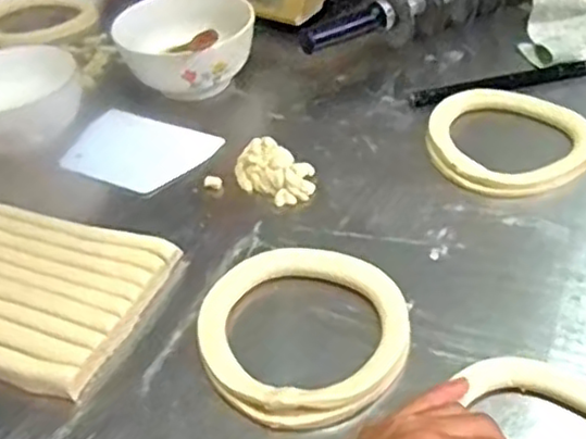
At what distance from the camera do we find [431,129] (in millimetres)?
693

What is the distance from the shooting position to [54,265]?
23.50 inches

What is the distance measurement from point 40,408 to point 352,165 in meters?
0.343

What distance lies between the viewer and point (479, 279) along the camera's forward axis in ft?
1.868

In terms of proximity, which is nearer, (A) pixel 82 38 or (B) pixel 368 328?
(B) pixel 368 328

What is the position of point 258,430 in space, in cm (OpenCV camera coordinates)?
(-2.2, 13.6, 48.4)

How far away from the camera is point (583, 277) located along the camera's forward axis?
1.823 feet

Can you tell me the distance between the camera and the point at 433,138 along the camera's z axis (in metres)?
0.685

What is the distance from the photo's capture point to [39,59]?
765 mm

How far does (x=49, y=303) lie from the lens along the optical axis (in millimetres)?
565

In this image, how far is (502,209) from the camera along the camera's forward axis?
625 millimetres

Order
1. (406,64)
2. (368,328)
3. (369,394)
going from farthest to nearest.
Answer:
(406,64) > (368,328) > (369,394)

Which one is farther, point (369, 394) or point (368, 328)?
point (368, 328)

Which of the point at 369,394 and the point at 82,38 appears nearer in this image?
the point at 369,394

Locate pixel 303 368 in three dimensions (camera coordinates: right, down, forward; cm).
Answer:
(0.8, 10.6, 52.8)

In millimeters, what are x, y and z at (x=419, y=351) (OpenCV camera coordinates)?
(90, 93, 522)

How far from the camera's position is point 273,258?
22.91 inches

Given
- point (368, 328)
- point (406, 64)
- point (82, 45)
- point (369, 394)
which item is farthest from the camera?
point (82, 45)

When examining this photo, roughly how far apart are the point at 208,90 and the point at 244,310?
316 mm

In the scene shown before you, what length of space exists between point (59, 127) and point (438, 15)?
44.8 cm

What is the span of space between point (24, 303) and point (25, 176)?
7.91 inches

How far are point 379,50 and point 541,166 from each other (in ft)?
0.999

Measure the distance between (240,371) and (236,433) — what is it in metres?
0.042
